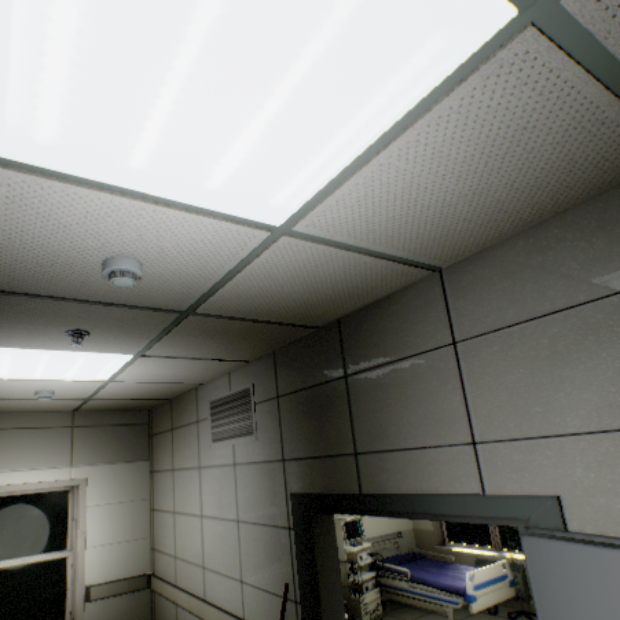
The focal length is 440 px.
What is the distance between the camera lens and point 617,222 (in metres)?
1.77

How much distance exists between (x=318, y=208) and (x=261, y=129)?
45cm

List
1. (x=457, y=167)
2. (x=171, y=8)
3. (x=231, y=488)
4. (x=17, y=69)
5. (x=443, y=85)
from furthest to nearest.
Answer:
(x=231, y=488)
(x=457, y=167)
(x=443, y=85)
(x=17, y=69)
(x=171, y=8)

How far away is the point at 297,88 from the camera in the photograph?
3.71 ft

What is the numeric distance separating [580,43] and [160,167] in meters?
1.12

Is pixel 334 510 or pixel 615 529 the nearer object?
pixel 615 529

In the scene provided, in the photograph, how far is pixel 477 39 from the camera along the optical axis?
42.6 inches

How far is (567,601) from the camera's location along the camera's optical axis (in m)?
1.57

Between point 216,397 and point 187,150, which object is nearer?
point 187,150

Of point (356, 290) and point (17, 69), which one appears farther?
point (356, 290)

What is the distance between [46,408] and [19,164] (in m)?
4.75

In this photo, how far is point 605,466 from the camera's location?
1.67 meters

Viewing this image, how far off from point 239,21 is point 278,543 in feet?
10.8

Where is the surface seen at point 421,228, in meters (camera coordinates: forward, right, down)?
(1.90, 0.45, -0.33)

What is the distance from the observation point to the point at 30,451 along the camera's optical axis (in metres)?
4.99

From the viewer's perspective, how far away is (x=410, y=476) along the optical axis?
235cm

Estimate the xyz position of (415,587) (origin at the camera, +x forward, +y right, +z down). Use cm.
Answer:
(630, 154, 409)

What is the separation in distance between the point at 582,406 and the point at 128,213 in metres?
1.84

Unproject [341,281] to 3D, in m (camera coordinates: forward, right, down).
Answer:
(2.32, 0.15, -0.14)

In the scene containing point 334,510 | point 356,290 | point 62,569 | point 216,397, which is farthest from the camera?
point 62,569

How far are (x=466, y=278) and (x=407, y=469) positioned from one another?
3.43 feet

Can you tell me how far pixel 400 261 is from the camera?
7.28ft

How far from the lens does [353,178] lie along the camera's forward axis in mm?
1505
